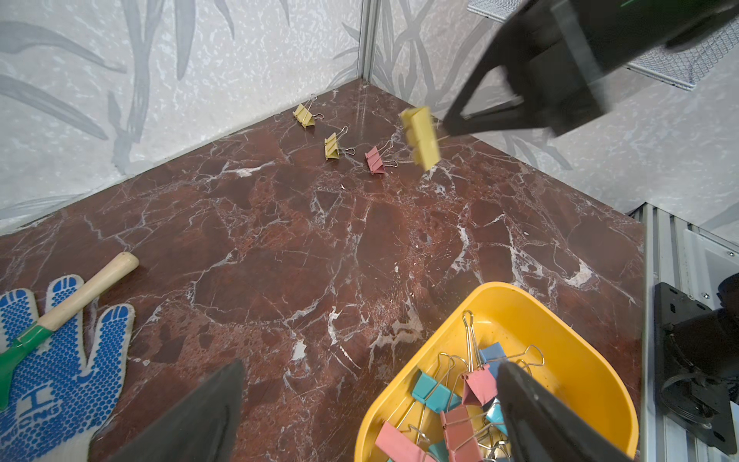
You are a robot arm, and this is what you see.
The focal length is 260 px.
Q1. Operator question: is the pink clip at (481, 385) to the gripper's left in this view?
1. No
2. Yes
A1. 1. No

Q2. How far forward of the tool tip is the blue-dotted glove, along the tool axis?
1. 3.3 inches
2. 4.9 inches
A2. 1. 3.3 inches

Q3. What planar move lines the claw up with the blue-dotted glove, no forward motion?
1. 10.7 inches right; 5.4 inches down
2. 10.7 inches left; 5.4 inches up
3. 10.7 inches left; 5.4 inches down
4. 10.7 inches right; 5.4 inches up
A3. 3. 10.7 inches left; 5.4 inches down

Q4. does the small green trowel fall within 32 inches of gripper tips
1. Yes
2. No
A4. 1. Yes

Q5. For the pink clip at (481, 385), give the up-or-down offset from the gripper's boresight in the wrist image.
1. 6.1 inches up
2. 6.1 inches down
A5. 2. 6.1 inches down

